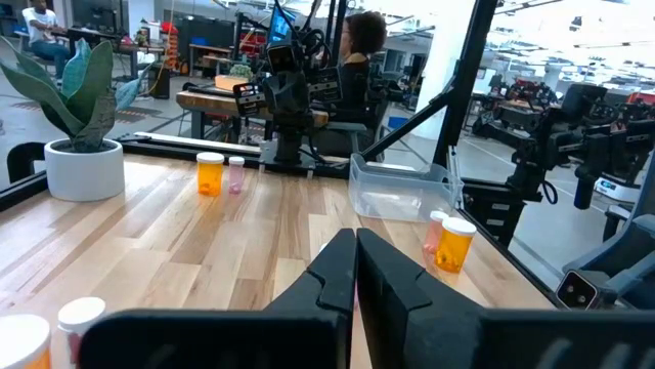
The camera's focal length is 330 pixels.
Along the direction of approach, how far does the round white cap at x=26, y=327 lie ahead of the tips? 7.1cm
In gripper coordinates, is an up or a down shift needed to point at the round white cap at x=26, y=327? down
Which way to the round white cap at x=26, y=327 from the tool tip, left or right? left
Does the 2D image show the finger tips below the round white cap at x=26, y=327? no
